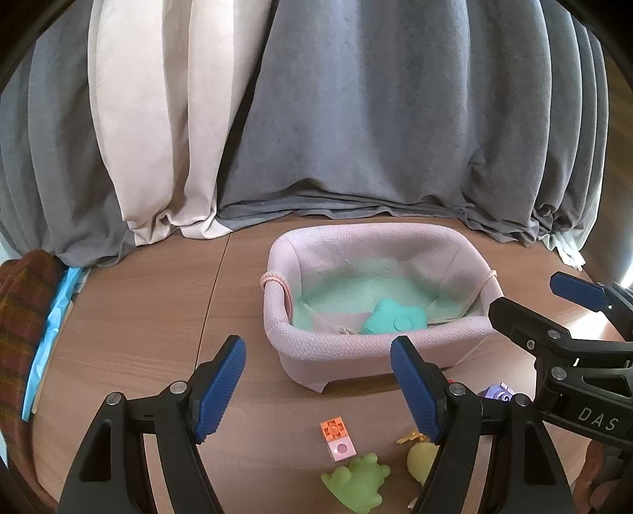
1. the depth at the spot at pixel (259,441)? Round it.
20 cm
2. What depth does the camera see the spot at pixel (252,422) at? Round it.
22 cm
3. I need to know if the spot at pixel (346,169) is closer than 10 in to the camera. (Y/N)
N
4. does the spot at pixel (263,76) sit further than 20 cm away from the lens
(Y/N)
Y
